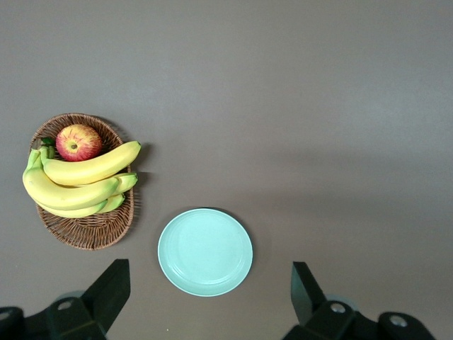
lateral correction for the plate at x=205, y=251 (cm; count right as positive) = -4
